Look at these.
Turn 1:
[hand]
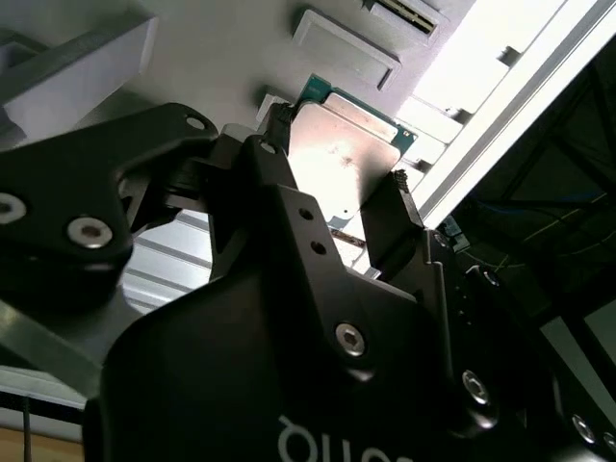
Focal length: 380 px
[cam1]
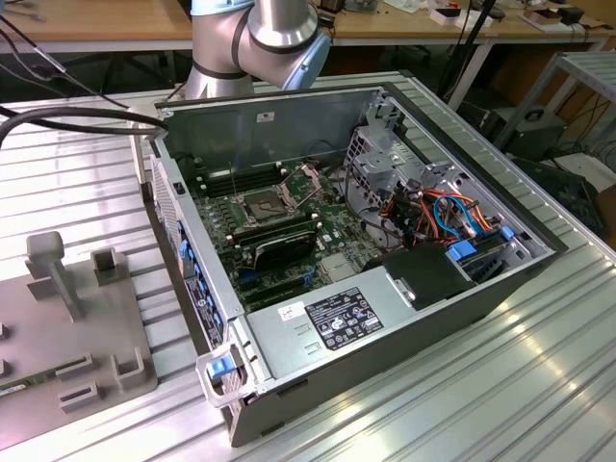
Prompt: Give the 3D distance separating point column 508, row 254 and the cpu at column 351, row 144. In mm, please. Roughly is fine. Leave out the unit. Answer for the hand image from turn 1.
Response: 1376

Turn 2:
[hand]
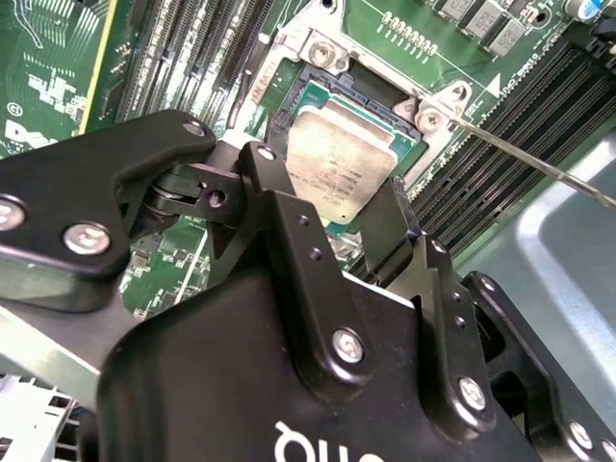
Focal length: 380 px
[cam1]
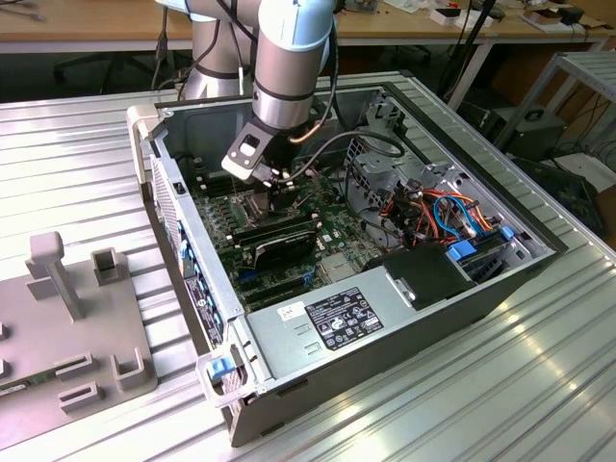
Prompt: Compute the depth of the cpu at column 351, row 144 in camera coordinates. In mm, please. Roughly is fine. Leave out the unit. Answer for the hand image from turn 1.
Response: 146

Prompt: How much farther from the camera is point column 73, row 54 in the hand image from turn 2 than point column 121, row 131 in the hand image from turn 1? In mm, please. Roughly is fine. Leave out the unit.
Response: 40

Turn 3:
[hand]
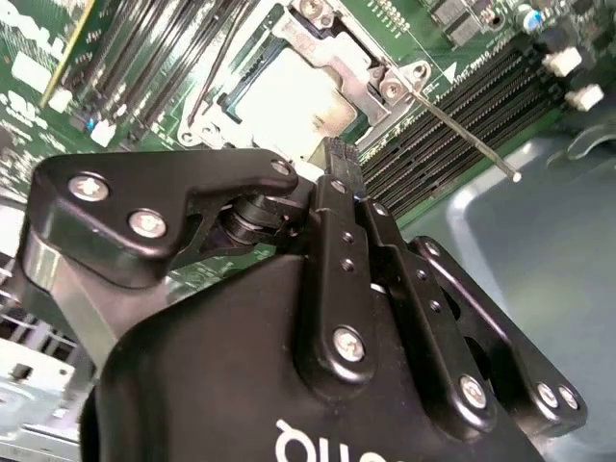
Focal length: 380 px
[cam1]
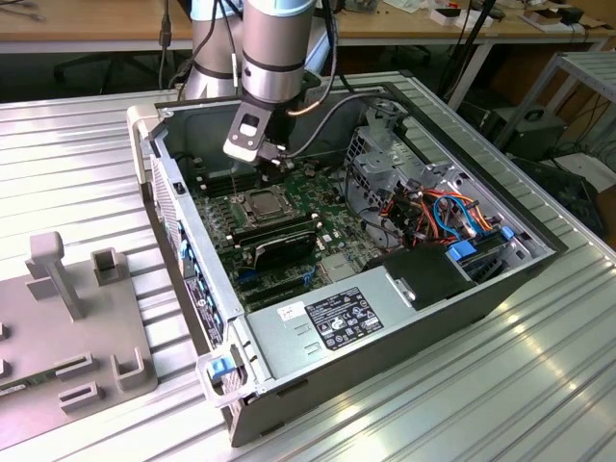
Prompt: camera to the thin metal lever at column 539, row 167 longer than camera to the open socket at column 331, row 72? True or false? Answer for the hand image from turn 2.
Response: False.

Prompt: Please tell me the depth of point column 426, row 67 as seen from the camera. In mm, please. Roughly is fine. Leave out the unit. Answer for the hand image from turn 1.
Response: 210

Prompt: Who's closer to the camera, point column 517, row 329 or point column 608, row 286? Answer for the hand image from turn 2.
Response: point column 517, row 329

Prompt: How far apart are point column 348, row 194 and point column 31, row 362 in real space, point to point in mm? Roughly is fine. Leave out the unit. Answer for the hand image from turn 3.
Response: 172

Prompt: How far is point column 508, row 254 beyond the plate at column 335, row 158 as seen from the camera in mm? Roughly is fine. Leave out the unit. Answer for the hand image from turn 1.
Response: 1179

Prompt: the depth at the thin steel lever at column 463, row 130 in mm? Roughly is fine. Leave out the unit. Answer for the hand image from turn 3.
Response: 131

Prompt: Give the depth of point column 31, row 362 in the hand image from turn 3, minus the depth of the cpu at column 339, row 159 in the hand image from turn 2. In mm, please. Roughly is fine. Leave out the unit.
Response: 32

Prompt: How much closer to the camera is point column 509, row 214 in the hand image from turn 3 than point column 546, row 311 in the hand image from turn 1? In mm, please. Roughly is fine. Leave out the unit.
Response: 1386

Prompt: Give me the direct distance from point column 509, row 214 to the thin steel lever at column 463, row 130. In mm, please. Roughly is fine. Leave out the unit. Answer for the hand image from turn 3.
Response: 66

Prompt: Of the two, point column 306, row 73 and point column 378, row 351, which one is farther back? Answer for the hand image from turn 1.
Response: point column 306, row 73

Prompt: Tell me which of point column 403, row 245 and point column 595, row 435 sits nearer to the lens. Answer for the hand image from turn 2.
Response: point column 595, row 435

